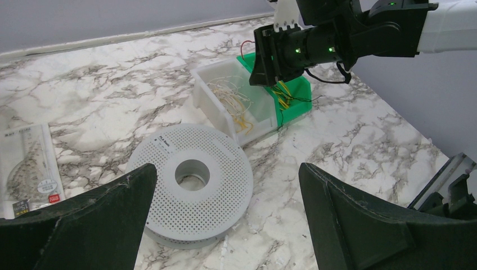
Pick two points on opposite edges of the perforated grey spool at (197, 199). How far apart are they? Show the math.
Actual size ≈ 21.1 cm
Opposite edges: (176, 124), (210, 245)
Size in the image = √((210 - 176)² + (245 - 124)²) = 126 px
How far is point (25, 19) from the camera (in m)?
0.494
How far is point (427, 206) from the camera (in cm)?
53.0
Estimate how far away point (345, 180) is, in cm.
53.6
